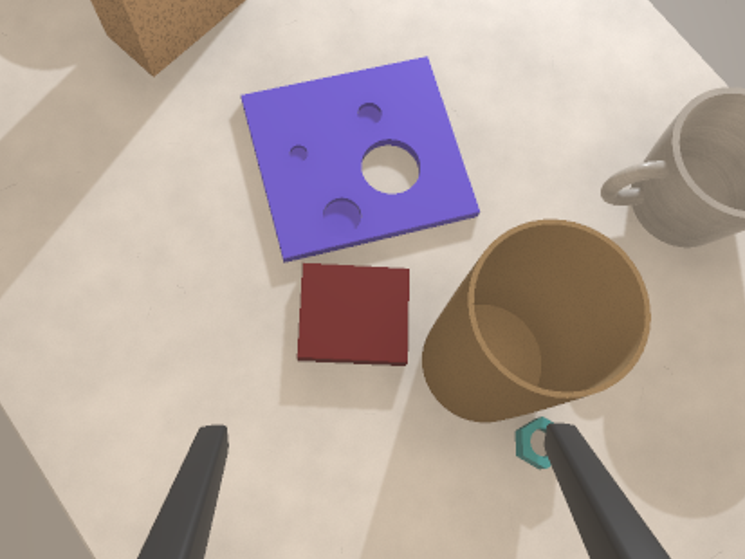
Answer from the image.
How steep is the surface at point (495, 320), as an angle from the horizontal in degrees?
~0 degrees.
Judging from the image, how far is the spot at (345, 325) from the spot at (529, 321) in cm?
~11.0 cm.
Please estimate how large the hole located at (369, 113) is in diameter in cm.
~1.6 cm.
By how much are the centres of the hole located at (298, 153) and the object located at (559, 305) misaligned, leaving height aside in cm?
~17.3 cm.
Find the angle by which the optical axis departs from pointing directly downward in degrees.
~18 degrees.
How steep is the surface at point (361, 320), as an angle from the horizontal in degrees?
~0 degrees.
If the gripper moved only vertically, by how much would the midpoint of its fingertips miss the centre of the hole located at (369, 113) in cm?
~22.3 cm.
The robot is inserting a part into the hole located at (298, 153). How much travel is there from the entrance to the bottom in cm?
~0.3 cm.
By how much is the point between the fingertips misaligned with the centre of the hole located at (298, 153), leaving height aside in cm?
~19.5 cm.
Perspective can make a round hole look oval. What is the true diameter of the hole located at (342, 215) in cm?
~2.4 cm.
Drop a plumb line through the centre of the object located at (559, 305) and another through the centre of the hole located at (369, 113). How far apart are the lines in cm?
~17.5 cm.
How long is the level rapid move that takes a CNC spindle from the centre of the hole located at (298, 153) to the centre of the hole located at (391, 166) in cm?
~5.9 cm.
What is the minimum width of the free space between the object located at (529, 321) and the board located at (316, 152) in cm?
~5.4 cm.
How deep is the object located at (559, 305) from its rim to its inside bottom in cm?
~12.3 cm.
